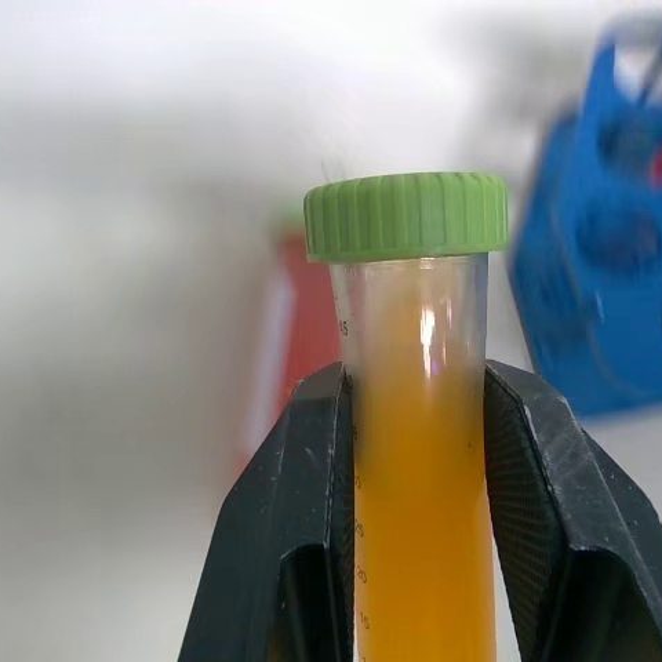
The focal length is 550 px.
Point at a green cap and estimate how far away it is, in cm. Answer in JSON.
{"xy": [428, 214], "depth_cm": 7.7}
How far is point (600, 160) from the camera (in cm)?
17.4
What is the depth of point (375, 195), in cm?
7.6
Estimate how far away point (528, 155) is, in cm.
21.9
